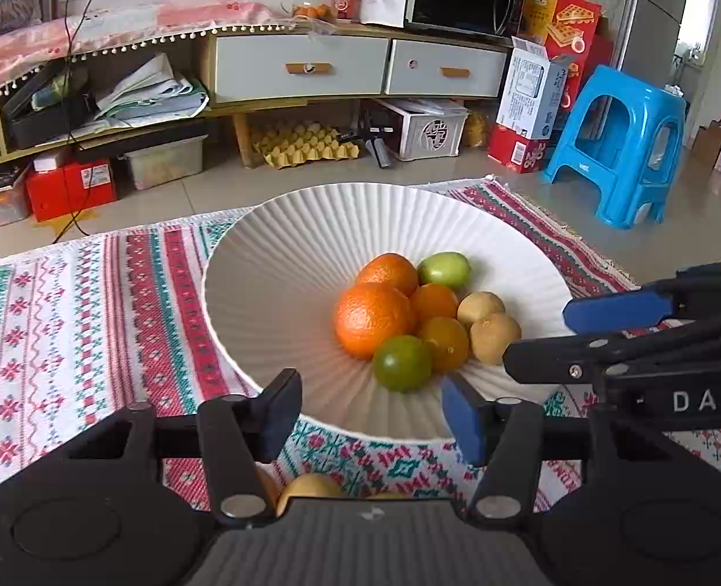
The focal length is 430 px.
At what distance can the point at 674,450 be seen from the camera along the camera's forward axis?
0.066 m

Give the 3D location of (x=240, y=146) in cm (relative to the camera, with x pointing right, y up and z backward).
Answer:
(-32.5, 39.2, -108.6)

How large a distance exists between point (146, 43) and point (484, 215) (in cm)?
89.2

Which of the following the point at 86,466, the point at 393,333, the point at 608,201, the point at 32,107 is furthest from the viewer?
the point at 608,201

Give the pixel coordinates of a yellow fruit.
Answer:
(305, 488)

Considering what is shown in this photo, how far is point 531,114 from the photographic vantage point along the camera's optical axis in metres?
1.237

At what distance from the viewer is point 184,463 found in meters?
0.177

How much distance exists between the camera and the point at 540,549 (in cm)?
5.0

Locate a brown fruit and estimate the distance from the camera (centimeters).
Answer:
(495,338), 20.5 centimeters

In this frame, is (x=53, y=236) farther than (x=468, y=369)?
Yes

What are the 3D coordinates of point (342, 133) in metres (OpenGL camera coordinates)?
(-0.058, 0.499, -1.294)

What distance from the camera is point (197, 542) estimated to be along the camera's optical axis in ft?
0.167

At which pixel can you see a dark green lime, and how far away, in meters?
(402, 363), 0.194 meters

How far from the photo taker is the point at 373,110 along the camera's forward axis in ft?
3.969

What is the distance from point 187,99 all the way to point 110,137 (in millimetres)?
207

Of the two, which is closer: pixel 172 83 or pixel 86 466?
pixel 86 466

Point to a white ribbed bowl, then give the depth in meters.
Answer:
(279, 255), 0.267 meters

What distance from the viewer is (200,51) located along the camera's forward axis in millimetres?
907

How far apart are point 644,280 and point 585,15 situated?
2.964ft

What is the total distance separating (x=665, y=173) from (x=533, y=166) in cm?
49.1

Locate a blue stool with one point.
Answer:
(623,145)

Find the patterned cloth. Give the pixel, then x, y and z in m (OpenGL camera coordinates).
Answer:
(64,319), at (-0.186, -0.018, -0.226)

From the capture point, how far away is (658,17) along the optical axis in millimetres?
1138
